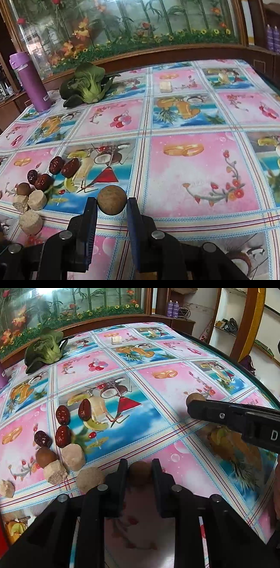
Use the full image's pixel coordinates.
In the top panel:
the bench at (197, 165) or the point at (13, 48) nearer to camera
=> The bench at (197, 165).
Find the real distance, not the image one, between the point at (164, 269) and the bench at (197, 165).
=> 15.5 centimetres.
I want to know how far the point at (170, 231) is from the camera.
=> 13.8 centimetres.
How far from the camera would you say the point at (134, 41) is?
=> 115.0 centimetres.
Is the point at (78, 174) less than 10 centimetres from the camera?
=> No.
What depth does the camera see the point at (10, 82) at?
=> 121.4 centimetres.
